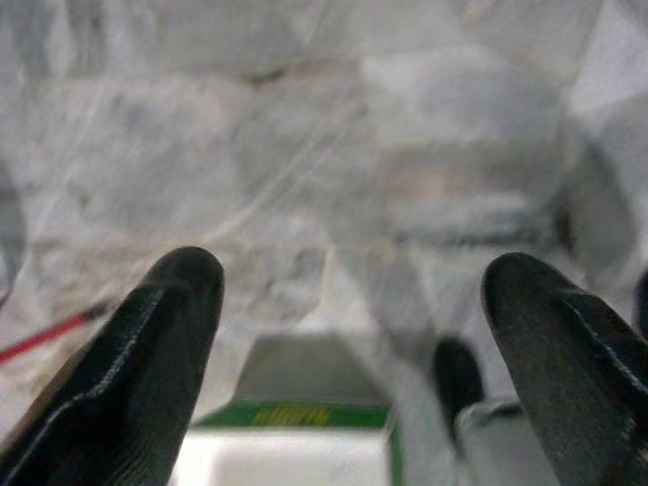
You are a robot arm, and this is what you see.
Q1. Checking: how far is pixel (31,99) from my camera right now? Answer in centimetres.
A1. Approx. 89.6 centimetres.

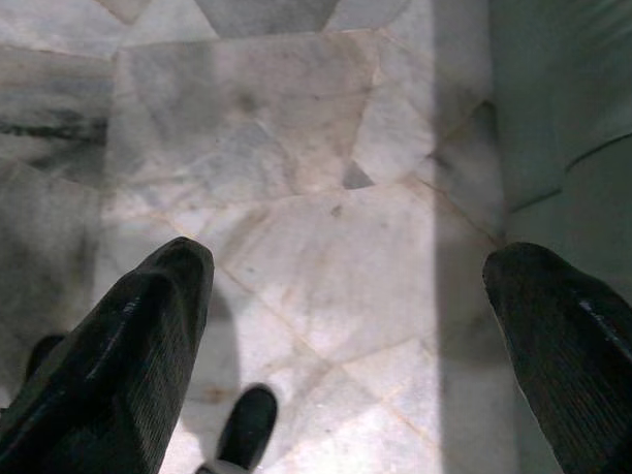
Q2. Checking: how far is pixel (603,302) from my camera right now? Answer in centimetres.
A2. Approx. 6.9 centimetres.

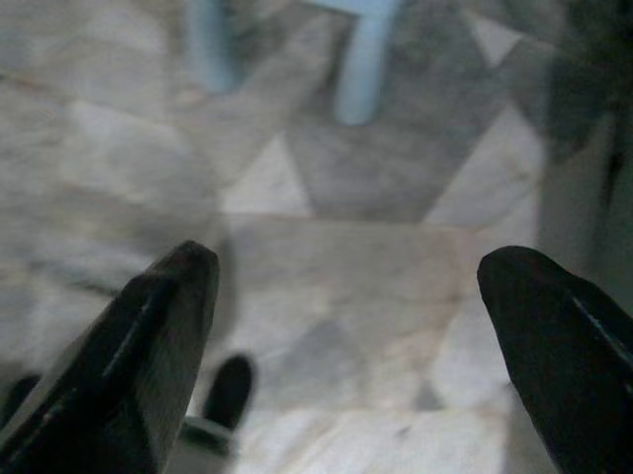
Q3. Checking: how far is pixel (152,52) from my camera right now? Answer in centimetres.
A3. Approx. 83.7 centimetres.

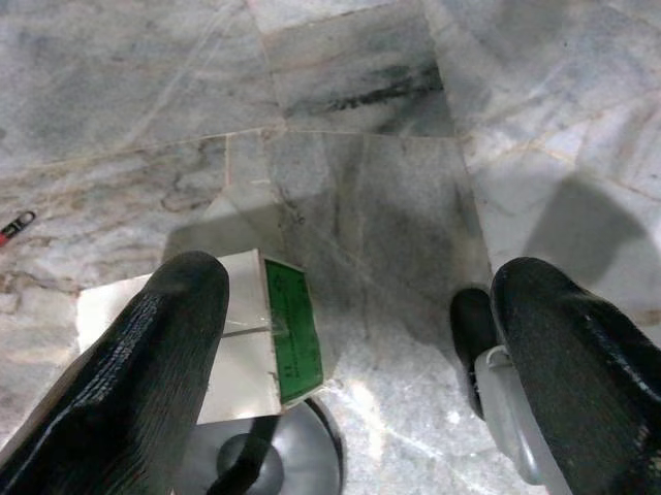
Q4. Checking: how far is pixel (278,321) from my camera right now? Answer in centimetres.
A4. Approx. 55.5 centimetres.

